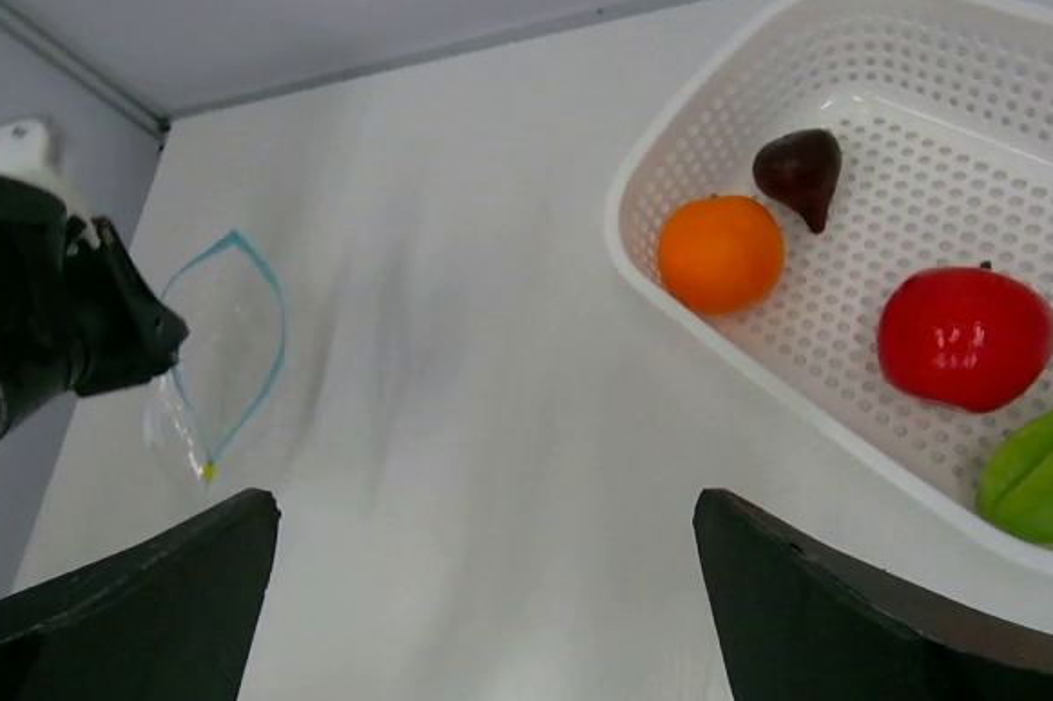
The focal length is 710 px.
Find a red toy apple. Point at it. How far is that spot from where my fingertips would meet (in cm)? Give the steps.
Where the fingertips would meet: pixel (484, 501), depth ≈ 14.9 cm
Red toy apple: pixel (966, 334), depth ≈ 34.6 cm
Ahead = object depth − fingertip depth = 34.6 − 14.9 = 19.7 cm
Right of the fingertips ≈ 23.2 cm
Down from the fingertips ≈ -5.5 cm
Straight-line distance = √(ahead² + right² + down²) = √(19.7² + 23.2² + (-5.5)²) = 30.9 cm
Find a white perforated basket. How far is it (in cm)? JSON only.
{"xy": [946, 86], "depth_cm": 43.1}
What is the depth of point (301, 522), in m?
0.591
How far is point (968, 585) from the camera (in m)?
0.371
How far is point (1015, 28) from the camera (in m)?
0.376
